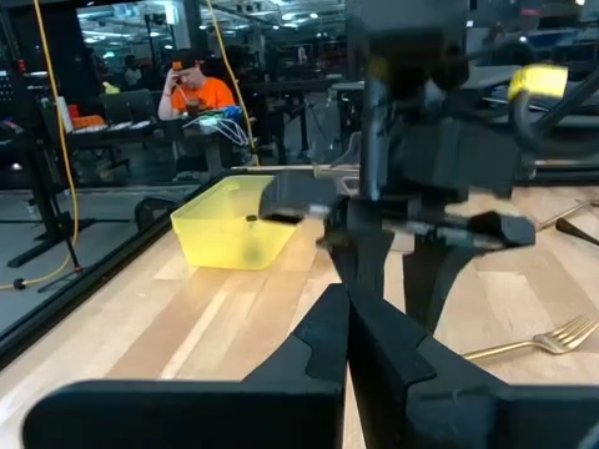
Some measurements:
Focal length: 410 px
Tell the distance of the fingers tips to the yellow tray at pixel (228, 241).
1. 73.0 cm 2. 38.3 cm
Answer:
2
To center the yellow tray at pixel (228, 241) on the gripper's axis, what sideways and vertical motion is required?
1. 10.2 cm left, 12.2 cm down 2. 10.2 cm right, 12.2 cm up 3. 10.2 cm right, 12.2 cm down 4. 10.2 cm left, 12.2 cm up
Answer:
1
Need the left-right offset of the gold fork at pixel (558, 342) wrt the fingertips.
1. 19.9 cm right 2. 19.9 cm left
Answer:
1
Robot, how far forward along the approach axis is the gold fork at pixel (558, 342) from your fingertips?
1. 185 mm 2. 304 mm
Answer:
1
